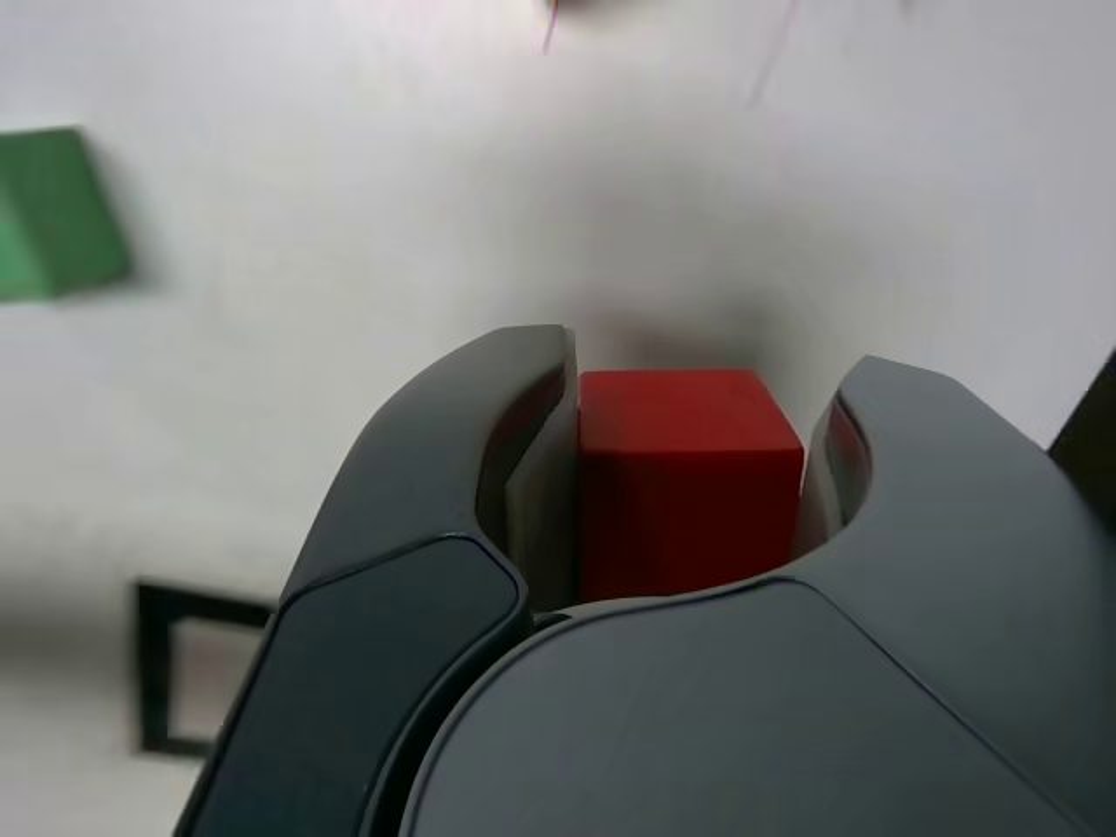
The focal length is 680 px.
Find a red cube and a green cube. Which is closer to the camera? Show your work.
Red cube: at (687, 473), depth ≈ 11.2 cm
Green cube: at (58, 238), depth ≈ 18.6 cm
Compare the depths: 11.2 < 18.6
Answer: red cube
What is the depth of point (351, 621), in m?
0.068
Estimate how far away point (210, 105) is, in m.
0.185
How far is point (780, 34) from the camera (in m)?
0.176
